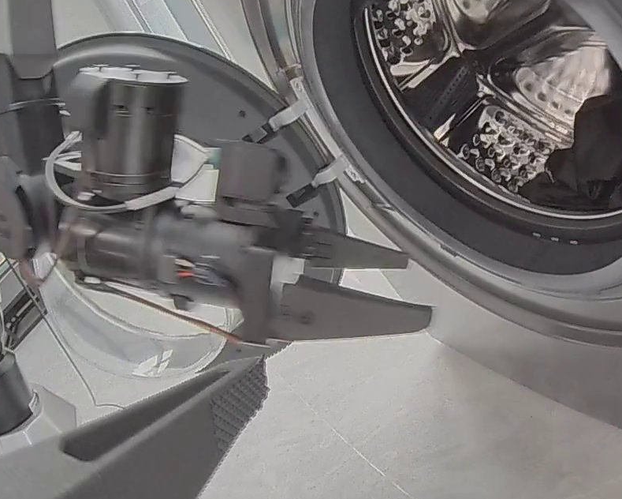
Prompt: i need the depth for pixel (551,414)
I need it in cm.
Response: About 50.8 cm

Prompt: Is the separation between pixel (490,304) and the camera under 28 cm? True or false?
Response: False

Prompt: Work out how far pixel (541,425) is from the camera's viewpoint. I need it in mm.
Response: About 509 mm

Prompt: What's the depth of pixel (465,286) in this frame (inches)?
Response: About 17.1 in

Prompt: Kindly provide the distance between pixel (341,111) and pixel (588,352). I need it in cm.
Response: About 32.8 cm

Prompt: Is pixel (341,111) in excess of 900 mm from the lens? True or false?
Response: False

